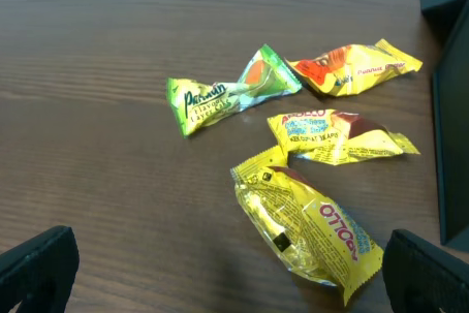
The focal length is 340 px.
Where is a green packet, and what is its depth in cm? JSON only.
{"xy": [202, 102], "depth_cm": 29.3}
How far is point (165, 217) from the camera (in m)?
0.250
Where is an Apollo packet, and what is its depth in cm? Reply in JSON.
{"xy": [334, 137], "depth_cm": 26.5}
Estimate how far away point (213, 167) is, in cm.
27.8
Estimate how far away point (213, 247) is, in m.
0.231
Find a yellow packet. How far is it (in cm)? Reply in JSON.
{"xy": [324, 247], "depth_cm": 19.9}
